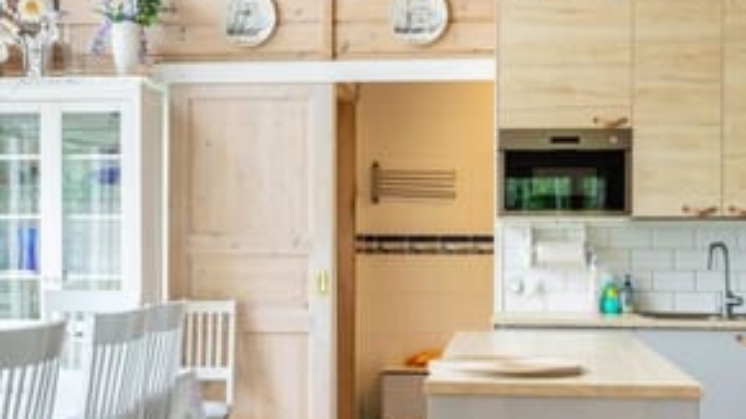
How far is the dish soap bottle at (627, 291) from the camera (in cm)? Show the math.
Edges: (626, 273), (628, 313)
Physical size ≈ 19.6 cm
Size in the image = √((628 − 626)² + (313 − 273)²) = 40 px
Focal length ≈ 1000 px
Distance = focal length × physical size ÷ size in the image = 1000 × 19.6 ÷ 40 = 490.0 cm
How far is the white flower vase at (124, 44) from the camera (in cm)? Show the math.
Edges: (125, 20), (126, 74)
Physical size ≈ 26.9 cm
Size in the image = √((126 − 125)² + (74 − 20)²) = 54 px
Distance = focal length × physical size ÷ size in the image = 1000 × 26.9 ÷ 54 = 498.1 cm
